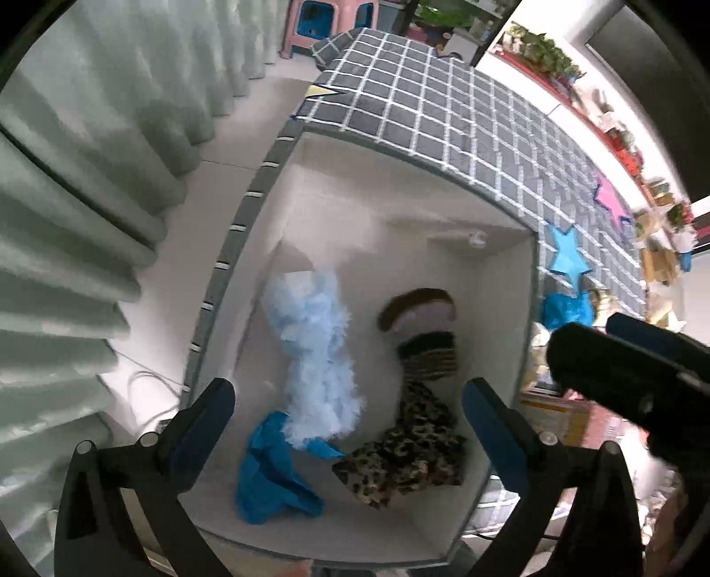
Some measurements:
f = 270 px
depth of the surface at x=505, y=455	68 millimetres
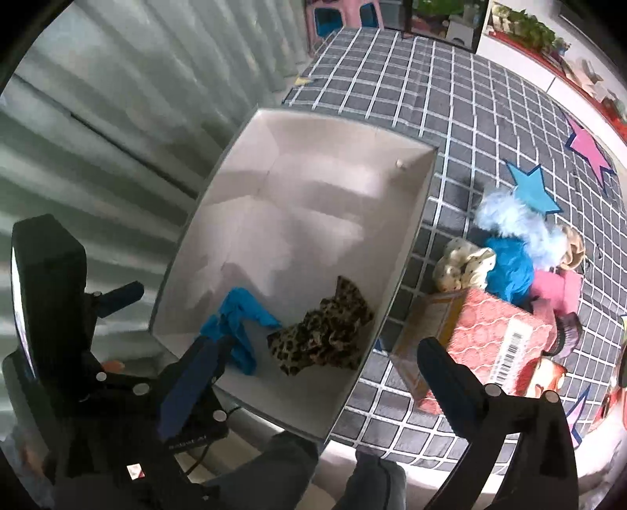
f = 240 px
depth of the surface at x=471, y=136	270 millimetres
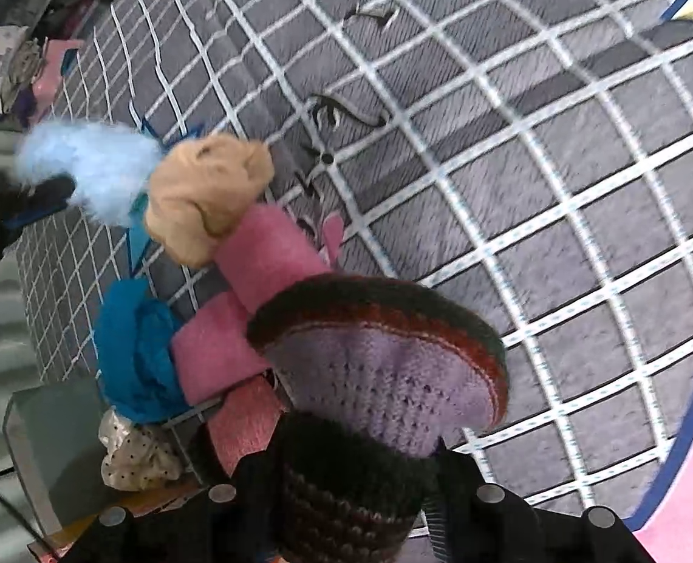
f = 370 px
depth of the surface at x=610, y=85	117 millimetres
